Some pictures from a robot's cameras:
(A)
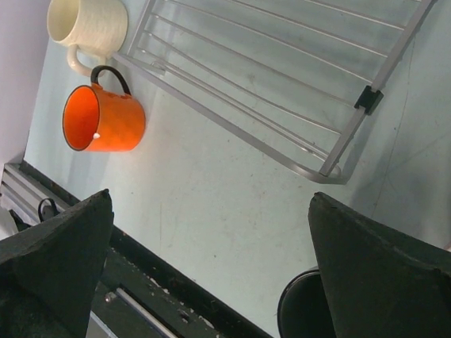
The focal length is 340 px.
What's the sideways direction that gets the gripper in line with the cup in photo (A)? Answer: Left
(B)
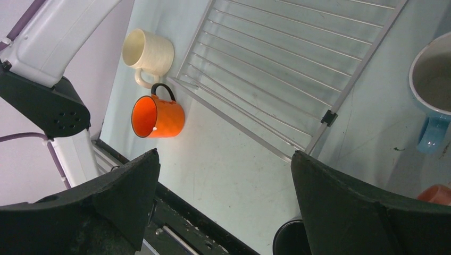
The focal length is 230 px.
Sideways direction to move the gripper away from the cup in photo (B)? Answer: Left
